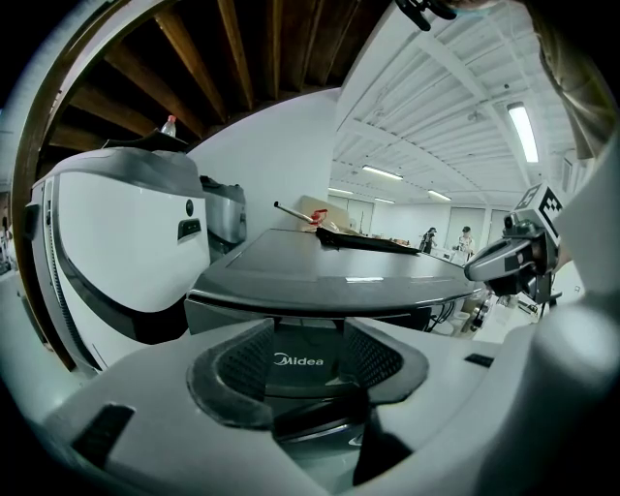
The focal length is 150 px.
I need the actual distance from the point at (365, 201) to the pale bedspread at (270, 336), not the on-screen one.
Not in the image
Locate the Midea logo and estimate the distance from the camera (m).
(297, 362), 0.103 m
